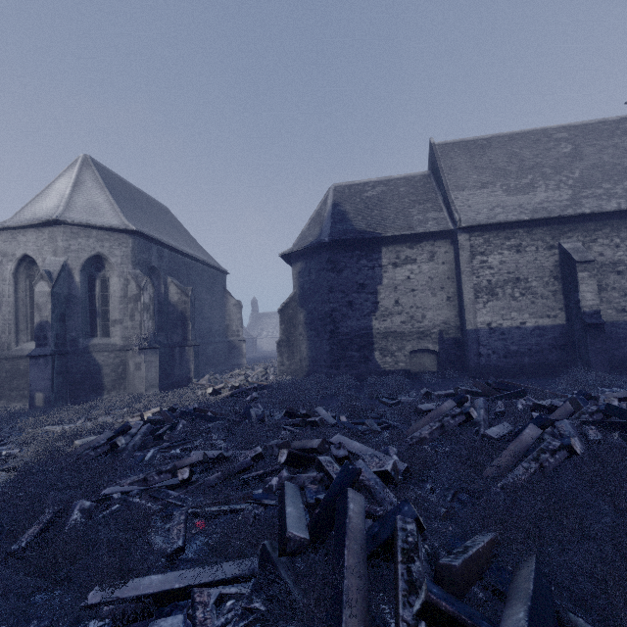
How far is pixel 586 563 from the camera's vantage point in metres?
2.57

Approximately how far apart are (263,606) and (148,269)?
15751 mm

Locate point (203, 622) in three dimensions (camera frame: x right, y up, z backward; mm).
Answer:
(-864, -2422, -2457)

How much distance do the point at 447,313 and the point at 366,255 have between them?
4.77 meters

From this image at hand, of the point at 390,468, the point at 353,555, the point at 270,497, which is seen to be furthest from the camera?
the point at 270,497

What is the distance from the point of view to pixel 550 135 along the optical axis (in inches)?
674

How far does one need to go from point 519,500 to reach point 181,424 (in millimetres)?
7046

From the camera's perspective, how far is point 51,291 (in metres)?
11.6

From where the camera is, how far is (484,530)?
322cm

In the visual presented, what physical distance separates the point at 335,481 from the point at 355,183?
18.7 m

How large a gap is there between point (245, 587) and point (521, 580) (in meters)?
2.17

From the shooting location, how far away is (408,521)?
110 inches

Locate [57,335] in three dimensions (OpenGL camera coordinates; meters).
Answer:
(-9.70, -0.83, -11.87)

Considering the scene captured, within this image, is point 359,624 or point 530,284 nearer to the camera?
point 359,624

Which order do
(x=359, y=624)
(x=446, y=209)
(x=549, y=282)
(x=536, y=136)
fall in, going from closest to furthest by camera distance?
(x=359, y=624)
(x=549, y=282)
(x=446, y=209)
(x=536, y=136)

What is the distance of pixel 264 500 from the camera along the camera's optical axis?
4312mm

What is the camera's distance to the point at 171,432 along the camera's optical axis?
24.9 ft

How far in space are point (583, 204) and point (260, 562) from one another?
58.3 ft

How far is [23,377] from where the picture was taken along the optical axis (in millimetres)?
12312

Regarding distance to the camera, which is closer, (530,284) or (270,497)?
(270,497)

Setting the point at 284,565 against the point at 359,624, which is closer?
the point at 359,624

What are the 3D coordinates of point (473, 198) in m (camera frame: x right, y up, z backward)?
(7.85, 5.64, -15.37)

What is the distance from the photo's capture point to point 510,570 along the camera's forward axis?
2.88m
